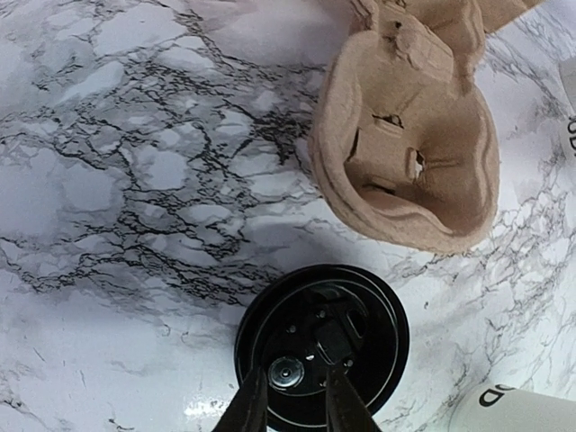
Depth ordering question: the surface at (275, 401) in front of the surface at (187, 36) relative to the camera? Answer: yes
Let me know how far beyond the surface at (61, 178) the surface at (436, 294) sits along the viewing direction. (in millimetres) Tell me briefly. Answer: 57 millimetres behind.
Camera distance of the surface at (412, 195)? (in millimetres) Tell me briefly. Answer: 167 millimetres, roughly.
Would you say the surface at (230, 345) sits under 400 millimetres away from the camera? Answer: yes
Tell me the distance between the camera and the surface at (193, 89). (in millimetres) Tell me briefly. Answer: Roughly 153 millimetres.
